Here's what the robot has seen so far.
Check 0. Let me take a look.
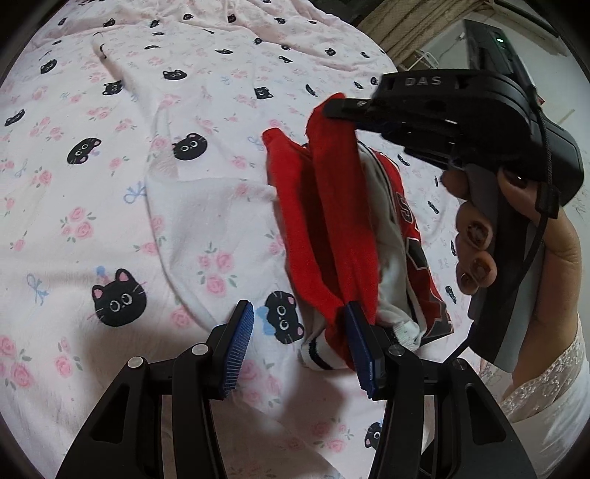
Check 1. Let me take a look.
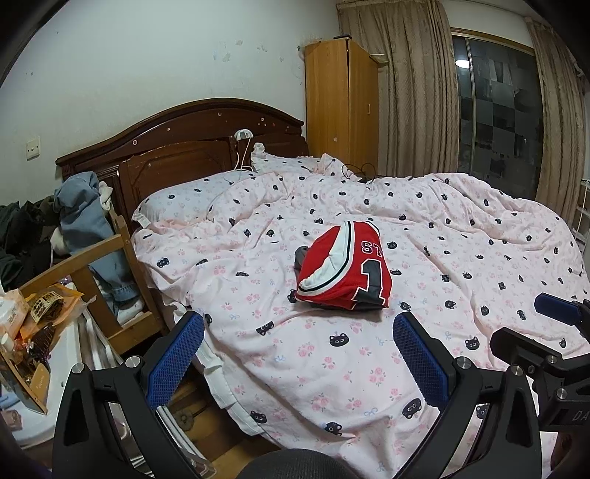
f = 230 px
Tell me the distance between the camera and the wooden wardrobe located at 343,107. 152.0cm
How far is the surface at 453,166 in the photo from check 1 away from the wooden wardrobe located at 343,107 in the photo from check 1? 113.8cm
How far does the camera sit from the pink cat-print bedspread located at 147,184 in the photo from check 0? 11.5cm
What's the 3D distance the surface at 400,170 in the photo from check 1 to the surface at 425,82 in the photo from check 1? 96.7cm
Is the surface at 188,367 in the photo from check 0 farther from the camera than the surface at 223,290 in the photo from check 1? No
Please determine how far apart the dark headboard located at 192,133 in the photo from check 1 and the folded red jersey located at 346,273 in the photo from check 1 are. 118.2cm
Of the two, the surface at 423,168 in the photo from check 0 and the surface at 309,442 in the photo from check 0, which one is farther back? The surface at 423,168 in the photo from check 0
